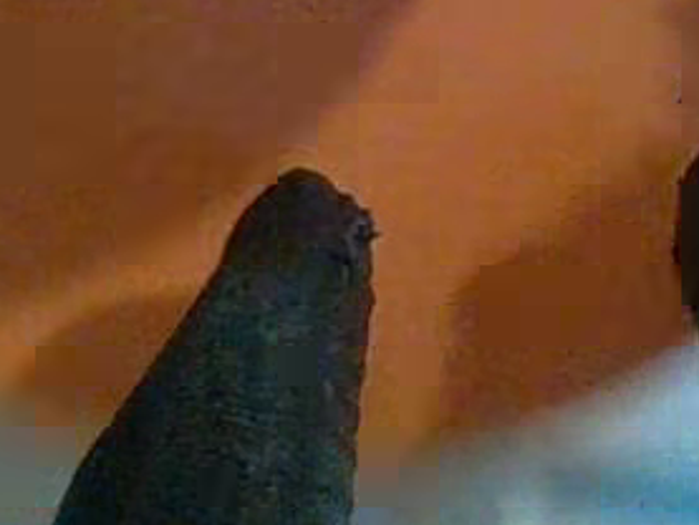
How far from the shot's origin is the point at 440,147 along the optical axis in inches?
4.71

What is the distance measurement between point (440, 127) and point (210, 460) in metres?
0.065

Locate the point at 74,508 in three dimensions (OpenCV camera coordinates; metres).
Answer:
(-0.017, 0.015, 0.066)

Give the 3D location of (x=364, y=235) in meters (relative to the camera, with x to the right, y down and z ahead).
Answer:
(0.001, -0.002, 0.092)

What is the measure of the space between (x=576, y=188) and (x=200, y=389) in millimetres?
59

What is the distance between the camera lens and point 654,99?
11.8 centimetres

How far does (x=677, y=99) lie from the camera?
0.117 m

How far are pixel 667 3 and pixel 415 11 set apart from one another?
3.2 cm

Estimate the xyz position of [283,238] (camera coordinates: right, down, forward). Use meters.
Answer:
(-0.005, -0.002, 0.085)

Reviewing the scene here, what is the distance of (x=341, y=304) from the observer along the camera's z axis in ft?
0.274

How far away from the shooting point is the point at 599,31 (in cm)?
12.2

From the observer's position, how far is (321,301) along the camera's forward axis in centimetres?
8.1

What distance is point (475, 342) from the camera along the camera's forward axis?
0.363 ft

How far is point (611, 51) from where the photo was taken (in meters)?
0.121

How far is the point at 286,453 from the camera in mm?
69
